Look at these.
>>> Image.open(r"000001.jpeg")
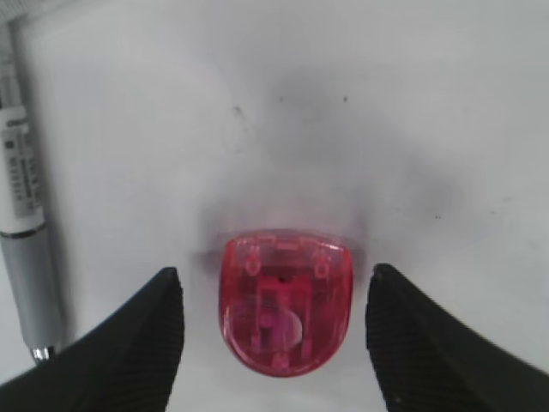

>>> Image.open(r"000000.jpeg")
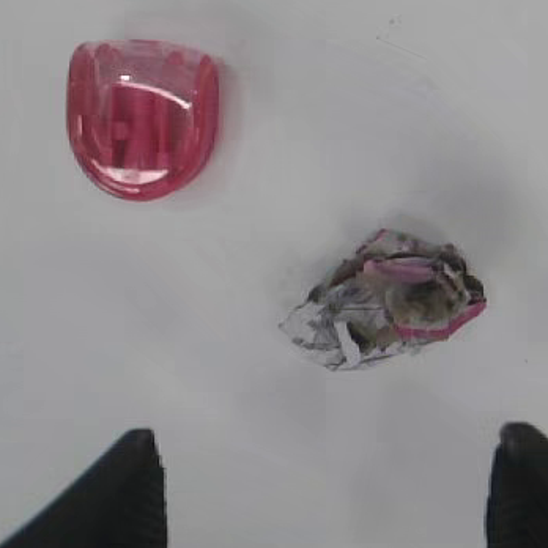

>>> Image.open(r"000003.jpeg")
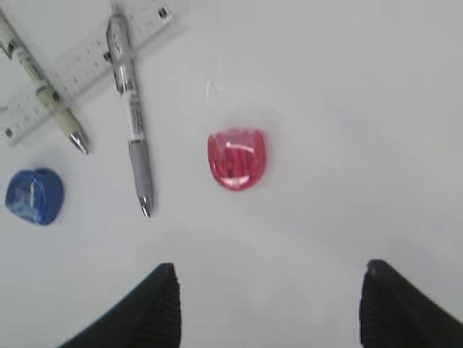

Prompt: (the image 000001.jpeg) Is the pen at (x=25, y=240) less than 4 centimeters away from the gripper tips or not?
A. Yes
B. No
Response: B

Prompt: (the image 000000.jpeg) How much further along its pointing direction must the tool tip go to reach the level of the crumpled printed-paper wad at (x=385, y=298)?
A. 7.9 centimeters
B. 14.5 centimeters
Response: A

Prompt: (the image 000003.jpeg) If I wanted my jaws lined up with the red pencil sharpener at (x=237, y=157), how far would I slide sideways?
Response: left 1.7 centimeters

